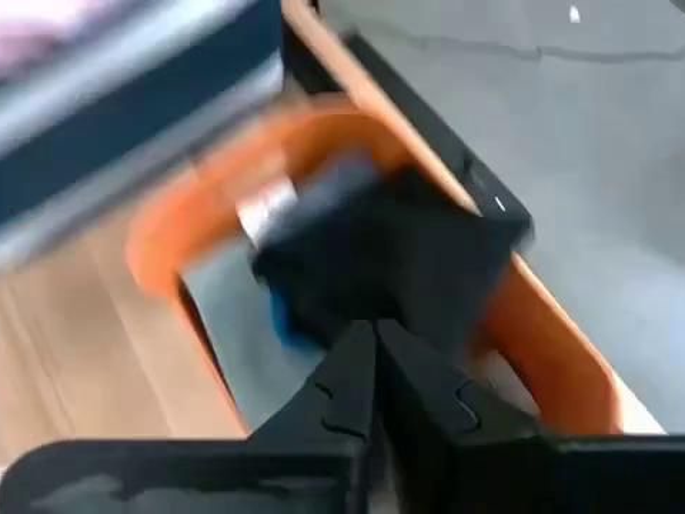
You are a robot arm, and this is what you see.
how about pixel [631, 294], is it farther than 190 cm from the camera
no
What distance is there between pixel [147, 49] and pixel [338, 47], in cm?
Roughly 16.0 cm.
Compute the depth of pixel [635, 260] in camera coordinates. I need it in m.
Estimated at 1.124 m.
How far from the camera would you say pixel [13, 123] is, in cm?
Looks like 21.1 cm.
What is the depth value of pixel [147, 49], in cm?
Roughly 22.5 cm.
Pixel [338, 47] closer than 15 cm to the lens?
no
